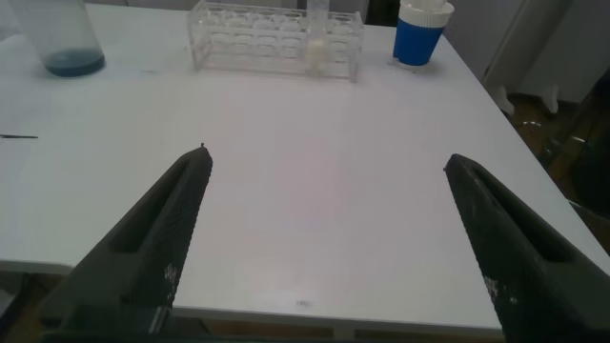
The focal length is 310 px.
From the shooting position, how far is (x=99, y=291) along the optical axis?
6.2 cm

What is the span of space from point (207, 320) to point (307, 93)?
0.986 feet

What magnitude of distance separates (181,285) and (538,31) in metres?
1.909

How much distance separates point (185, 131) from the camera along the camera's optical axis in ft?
1.145

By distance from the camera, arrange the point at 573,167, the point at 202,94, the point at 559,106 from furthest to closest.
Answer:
the point at 559,106
the point at 573,167
the point at 202,94

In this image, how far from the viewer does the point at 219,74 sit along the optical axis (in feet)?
1.454

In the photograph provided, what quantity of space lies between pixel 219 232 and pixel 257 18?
0.335 meters

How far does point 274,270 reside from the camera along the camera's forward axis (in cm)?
23.8

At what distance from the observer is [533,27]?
1.407m

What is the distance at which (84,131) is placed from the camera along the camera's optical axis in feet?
1.118

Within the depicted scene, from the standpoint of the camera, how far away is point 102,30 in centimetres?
53.9

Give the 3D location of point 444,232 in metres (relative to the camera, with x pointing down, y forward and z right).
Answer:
(0.050, 0.271, 0.125)

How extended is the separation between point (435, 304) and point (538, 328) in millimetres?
172

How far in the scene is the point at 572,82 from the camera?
5.487 feet

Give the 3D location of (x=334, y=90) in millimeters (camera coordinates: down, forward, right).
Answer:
(-117, 430, 44)

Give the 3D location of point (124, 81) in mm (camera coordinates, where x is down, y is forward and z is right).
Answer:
(-128, 419, -243)

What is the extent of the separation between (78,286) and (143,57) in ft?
1.633

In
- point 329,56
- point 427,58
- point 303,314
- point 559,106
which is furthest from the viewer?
point 559,106

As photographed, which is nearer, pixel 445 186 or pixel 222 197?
pixel 222 197

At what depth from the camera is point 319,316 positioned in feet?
0.705

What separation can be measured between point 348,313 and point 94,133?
0.321 meters

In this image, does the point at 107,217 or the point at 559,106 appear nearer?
the point at 107,217

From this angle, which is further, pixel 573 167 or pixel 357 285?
pixel 573 167
